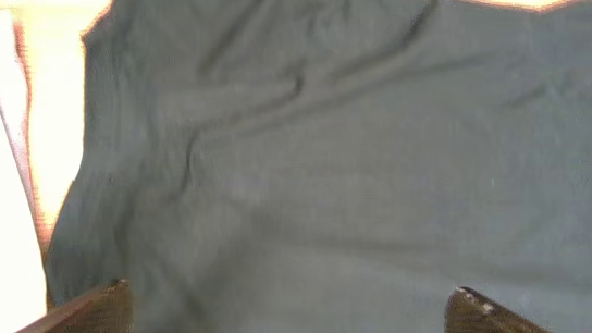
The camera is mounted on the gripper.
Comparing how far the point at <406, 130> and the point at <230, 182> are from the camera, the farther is the point at <406, 130>.
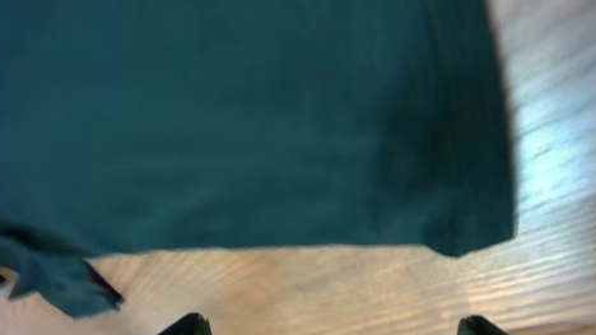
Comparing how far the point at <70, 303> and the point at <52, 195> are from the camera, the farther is the point at <70, 303>.
